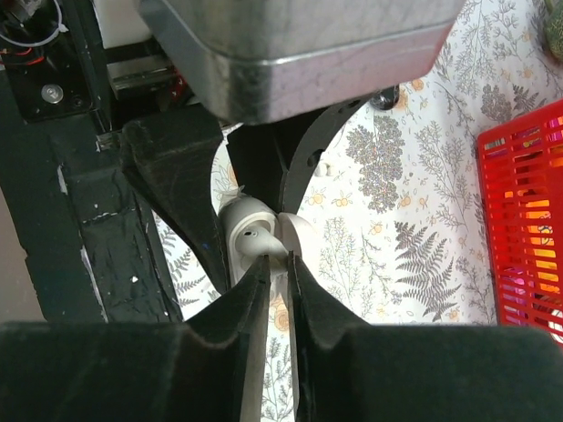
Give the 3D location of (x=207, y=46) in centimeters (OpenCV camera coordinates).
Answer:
(-0.9, -1.9, 4.2)

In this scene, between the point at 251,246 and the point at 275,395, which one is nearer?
the point at 251,246

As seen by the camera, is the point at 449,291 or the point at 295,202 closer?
the point at 295,202

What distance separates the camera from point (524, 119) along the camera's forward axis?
0.44 m

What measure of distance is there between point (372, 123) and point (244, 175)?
0.35m

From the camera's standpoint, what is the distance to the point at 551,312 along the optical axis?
0.45 metres

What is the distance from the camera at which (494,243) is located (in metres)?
0.51

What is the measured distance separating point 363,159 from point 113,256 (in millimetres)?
326

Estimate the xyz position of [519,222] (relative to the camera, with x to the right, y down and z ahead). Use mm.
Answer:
(312, 15, 463)

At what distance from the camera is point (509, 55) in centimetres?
54.9

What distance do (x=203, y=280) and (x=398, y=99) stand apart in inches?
13.33

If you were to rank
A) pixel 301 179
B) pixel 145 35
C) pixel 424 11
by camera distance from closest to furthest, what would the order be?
pixel 424 11, pixel 145 35, pixel 301 179

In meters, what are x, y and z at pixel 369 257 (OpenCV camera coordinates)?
(0.117, 0.063, 0.475)

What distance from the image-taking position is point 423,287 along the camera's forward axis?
498 millimetres

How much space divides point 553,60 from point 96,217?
28.00 inches

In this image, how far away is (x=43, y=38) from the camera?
1.184 ft

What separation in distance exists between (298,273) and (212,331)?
0.05m

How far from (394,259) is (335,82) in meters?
0.47

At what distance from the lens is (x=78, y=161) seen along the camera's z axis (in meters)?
0.38

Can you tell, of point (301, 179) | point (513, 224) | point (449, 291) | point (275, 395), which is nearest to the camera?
point (301, 179)

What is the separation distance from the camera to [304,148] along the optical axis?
134mm

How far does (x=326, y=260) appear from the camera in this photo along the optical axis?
1.501 feet

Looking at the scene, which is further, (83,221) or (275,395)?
(275,395)
